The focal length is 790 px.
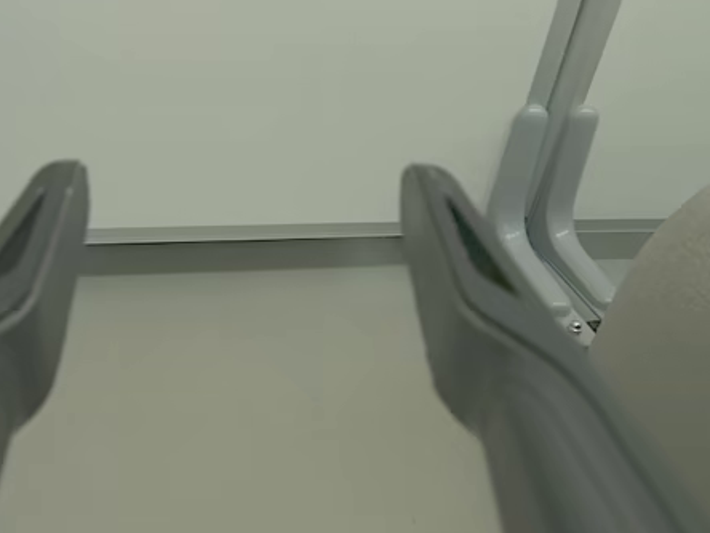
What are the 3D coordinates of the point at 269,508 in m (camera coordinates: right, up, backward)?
(-0.074, -0.203, -0.699)

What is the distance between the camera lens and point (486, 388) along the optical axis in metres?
0.090

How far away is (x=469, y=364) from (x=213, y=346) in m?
0.763

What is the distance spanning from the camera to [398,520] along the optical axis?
720 millimetres

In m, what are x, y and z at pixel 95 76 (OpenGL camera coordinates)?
(-0.247, 0.181, -0.716)

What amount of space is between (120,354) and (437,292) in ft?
2.454

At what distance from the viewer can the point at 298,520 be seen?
0.696 m

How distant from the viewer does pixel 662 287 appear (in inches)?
26.06

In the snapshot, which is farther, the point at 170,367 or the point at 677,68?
the point at 677,68

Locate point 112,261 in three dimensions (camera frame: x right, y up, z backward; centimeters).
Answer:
(-28.1, 0.3, -90.2)

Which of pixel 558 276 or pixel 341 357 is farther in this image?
pixel 558 276

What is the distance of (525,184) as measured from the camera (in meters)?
0.960

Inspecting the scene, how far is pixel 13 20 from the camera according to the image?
65.5 centimetres

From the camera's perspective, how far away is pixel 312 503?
71.5 cm

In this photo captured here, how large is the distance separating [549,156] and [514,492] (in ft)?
3.007

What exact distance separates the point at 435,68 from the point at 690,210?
300 millimetres

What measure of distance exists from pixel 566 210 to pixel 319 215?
0.999 ft

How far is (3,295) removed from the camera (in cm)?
7.9

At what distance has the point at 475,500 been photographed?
75.2 cm

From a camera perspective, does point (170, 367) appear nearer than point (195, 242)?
Yes

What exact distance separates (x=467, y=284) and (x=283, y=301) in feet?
2.709
